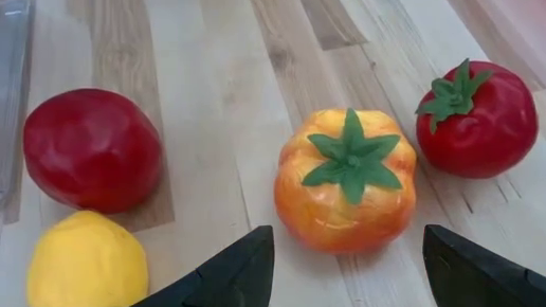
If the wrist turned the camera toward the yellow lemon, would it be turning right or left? left
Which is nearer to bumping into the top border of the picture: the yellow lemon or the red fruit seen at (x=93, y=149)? the red fruit
